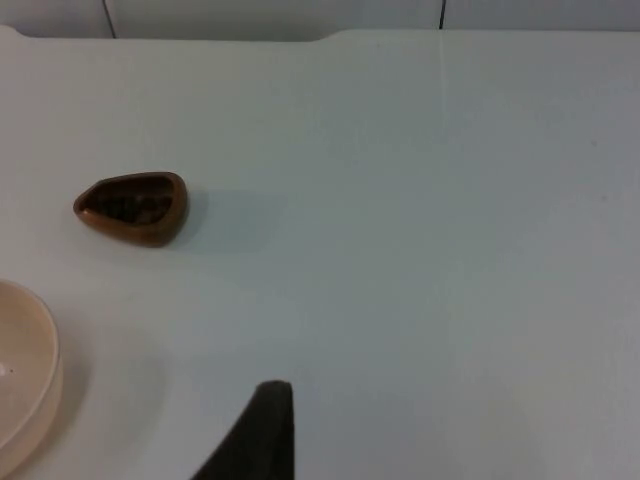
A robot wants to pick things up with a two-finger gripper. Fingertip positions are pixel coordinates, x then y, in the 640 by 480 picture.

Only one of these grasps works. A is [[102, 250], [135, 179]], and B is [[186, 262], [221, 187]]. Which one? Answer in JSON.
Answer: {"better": "A", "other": "misses"}

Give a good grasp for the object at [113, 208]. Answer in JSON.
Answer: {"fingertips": [[153, 253], [191, 187]]}

